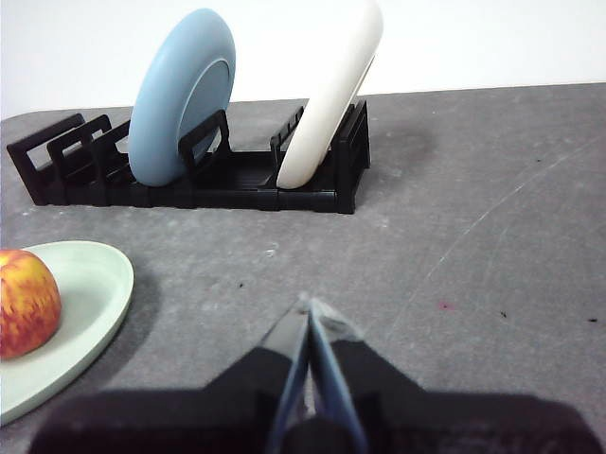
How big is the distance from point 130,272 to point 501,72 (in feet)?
2.071

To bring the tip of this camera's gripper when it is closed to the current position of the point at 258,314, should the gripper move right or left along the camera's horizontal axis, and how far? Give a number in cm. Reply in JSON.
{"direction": "left", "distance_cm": 3.9}

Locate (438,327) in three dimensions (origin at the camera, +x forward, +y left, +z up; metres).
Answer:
(0.284, -0.085, -0.068)

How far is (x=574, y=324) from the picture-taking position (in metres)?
0.271

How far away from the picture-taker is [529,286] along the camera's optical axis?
30.5cm

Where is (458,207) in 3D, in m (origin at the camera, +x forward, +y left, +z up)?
(0.405, -0.140, 0.017)

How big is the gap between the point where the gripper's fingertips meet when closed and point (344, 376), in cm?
5.0

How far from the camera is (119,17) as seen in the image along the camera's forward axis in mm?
789

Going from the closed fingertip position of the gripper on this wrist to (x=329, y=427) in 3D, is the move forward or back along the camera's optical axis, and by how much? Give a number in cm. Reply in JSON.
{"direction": "back", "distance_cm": 3.9}

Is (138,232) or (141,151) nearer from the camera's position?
(141,151)

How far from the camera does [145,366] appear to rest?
0.950 feet

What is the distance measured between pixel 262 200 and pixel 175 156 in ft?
0.330

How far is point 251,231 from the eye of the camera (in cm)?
41.6

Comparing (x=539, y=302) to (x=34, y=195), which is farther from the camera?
(x=34, y=195)

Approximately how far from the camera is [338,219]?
16.33 inches

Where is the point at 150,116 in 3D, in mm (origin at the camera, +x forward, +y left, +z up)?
(383, 144, 98)

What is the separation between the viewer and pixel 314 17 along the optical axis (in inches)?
27.90

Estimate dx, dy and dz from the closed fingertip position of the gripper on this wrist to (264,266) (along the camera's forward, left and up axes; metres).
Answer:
(0.233, 0.039, -0.009)

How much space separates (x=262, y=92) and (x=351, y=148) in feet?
1.437

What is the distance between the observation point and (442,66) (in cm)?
70.2

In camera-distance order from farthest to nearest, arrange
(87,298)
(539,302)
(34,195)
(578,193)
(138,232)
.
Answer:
1. (34,195)
2. (138,232)
3. (578,193)
4. (87,298)
5. (539,302)

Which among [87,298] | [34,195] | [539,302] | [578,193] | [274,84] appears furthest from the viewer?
[274,84]

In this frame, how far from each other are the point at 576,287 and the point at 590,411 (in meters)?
0.101

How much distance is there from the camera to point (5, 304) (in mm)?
278

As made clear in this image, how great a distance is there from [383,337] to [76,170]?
1.448ft

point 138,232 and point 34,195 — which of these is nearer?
point 138,232
